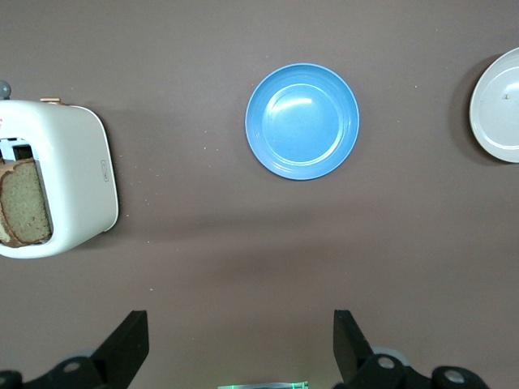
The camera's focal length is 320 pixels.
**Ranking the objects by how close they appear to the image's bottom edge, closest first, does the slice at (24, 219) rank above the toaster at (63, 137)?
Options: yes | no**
yes

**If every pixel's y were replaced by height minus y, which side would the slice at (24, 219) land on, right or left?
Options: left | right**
left

